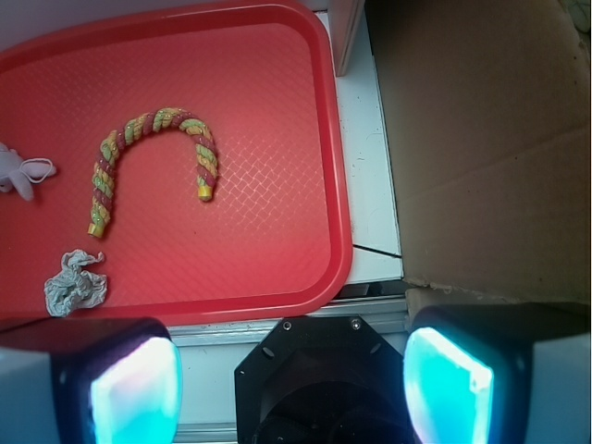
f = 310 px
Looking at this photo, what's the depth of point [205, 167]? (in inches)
12.1 in.
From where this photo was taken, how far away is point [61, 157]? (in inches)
12.5 in.
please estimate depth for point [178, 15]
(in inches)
12.2 in.
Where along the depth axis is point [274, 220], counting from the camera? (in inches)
12.3 in.
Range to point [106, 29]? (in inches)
12.3 in.
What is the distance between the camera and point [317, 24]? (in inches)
12.1 in.
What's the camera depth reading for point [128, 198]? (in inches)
12.4 in.
